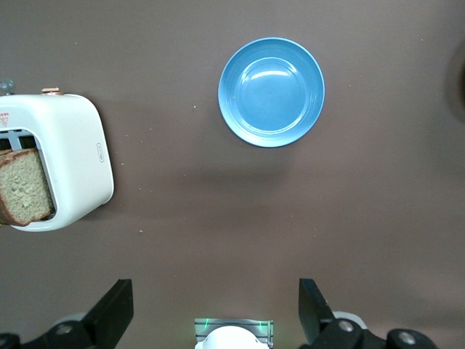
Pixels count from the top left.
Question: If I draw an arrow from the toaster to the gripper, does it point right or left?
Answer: right

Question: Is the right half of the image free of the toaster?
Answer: yes

